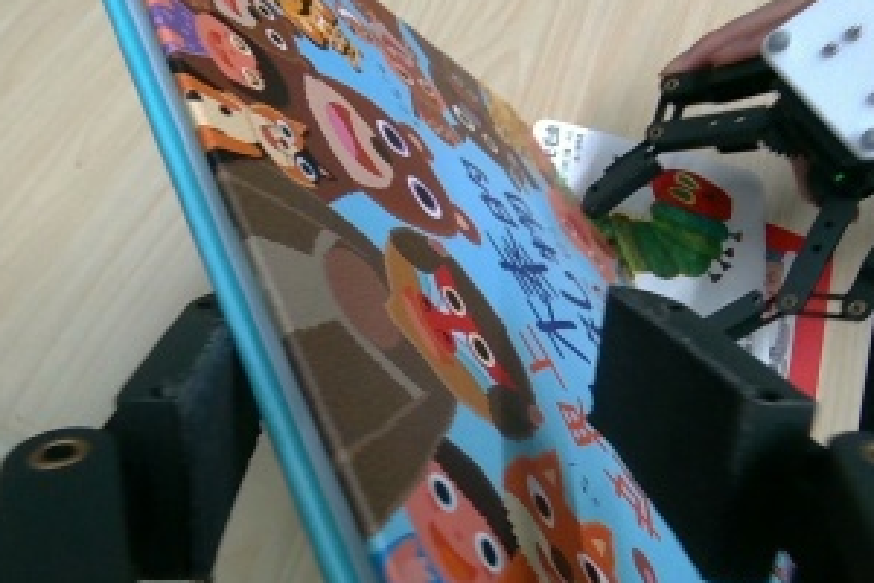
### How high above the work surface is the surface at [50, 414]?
0.0cm

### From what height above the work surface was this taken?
29.1cm

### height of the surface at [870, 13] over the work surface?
15.7cm

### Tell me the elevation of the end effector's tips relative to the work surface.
18.6cm

